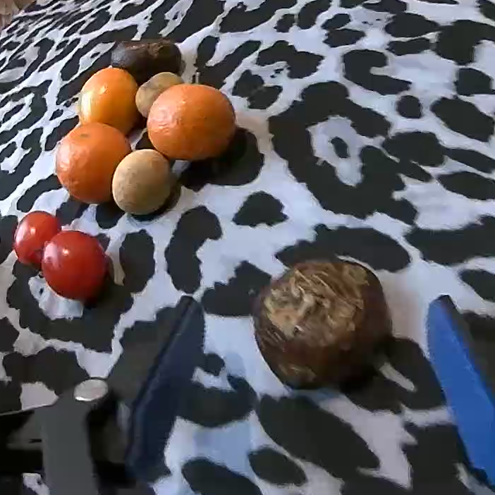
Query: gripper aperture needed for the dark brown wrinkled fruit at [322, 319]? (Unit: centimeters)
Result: 3.9 cm.
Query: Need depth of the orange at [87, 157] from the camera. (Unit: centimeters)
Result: 17.7 cm.
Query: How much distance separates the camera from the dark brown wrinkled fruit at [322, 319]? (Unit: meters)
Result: 0.117 m.
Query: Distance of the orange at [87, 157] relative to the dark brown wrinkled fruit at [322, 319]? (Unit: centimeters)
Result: 13.1 cm.
